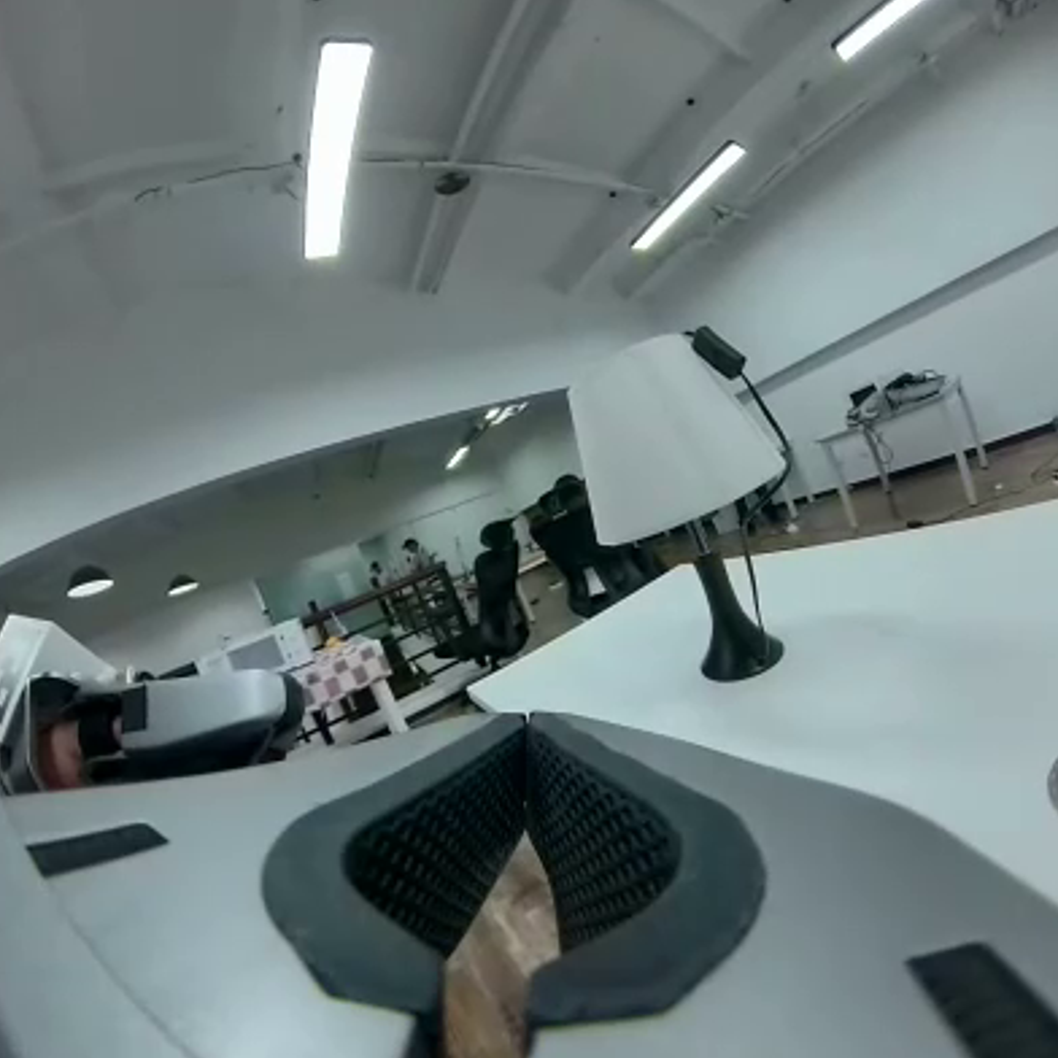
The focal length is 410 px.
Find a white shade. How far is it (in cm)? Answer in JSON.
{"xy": [670, 449], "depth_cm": 35.4}
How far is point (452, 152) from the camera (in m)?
2.12
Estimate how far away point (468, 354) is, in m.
3.62
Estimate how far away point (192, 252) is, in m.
2.04
